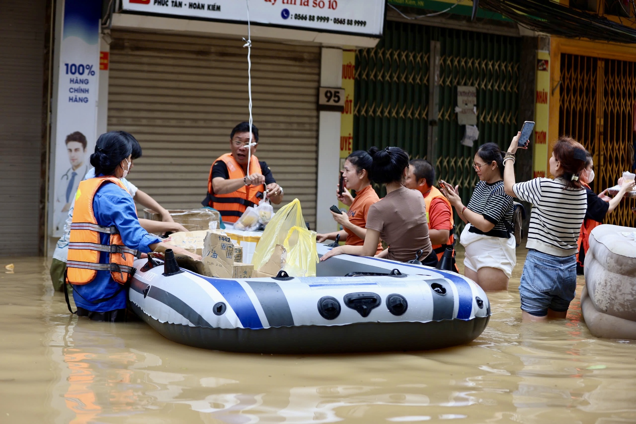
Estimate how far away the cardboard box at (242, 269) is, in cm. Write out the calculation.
Edge pixels: (232, 269), (253, 269)
Real span ≈ 12.8 cm
Apparent span = 253 - 232 = 21 px
Focal length ≈ 700 px
Depth = focal length × real span / apparent span = 700 × 12.8 / 21 = 426.7 cm
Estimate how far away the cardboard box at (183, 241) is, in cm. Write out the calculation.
Edge pixels: (162, 239), (203, 248)
Real span ≈ 28.8 cm
Apparent span = √((203 - 162)² + (248 - 239)²) = 42 px
Depth = focal length × real span / apparent span = 700 × 28.8 / 42 = 480.0 cm
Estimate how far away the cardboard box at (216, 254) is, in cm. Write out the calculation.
Edge pixels: (217, 233), (217, 277)
Real span ≈ 27.7 cm
Apparent span = 277 - 233 = 44 px
Depth = focal length × real span / apparent span = 700 × 27.7 / 44 = 440.7 cm
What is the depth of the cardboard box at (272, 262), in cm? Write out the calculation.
Edge pixels: (282, 244), (252, 277)
Real span ≈ 28.2 cm
Apparent span = √((282 - 252)² + (277 - 244)²) = 45 px
Depth = focal length × real span / apparent span = 700 × 28.2 / 45 = 438.7 cm
